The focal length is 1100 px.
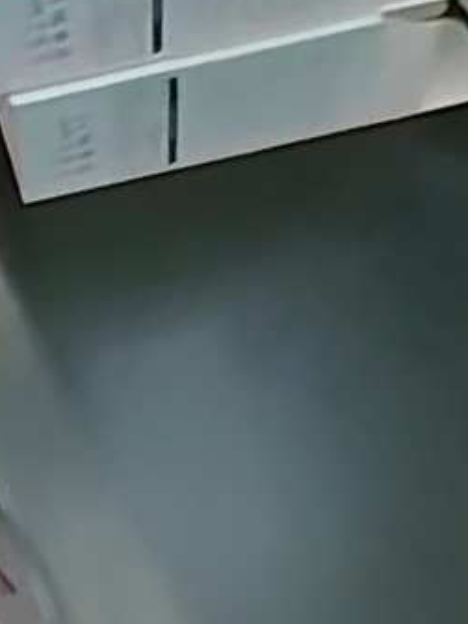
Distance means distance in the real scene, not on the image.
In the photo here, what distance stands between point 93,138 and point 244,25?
0.077 metres

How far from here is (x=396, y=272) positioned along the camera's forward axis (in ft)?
1.610

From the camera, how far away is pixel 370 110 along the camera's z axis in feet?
1.703

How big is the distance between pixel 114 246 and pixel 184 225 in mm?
34

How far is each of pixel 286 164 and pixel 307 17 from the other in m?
0.069

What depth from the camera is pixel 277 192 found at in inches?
20.11

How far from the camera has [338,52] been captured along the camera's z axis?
19.32 inches

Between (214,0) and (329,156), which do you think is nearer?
(214,0)

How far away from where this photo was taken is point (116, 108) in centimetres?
46.6

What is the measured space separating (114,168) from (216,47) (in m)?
0.069

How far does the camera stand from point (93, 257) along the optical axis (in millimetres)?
509

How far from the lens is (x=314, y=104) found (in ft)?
1.663

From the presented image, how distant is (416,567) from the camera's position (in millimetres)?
459

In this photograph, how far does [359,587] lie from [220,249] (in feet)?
0.530

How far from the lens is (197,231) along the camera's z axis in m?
0.509

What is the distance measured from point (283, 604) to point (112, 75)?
232mm

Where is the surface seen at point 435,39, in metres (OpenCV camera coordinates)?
(0.088, -0.119, 0.512)

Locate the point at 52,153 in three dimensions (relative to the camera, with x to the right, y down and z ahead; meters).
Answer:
(-0.078, -0.068, 0.471)

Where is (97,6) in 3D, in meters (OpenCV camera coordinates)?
(-0.053, -0.116, 0.427)
